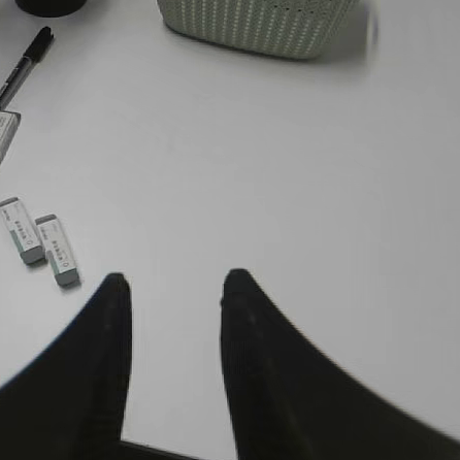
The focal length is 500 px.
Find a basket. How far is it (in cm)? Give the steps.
Position in the image: (260, 9)
Endpoints: (163, 19), (346, 19)
Span in the image = 346 − 163 = 183 px
Real span ≈ 17.4 cm
Distance from the camera = focal length × real span / span in the image = 500 × 17.4 / 183 = 47.5 cm
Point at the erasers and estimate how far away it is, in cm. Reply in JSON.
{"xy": [35, 241], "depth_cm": 36.3}
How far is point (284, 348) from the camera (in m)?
0.085
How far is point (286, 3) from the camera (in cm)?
44.5
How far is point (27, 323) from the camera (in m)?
0.341
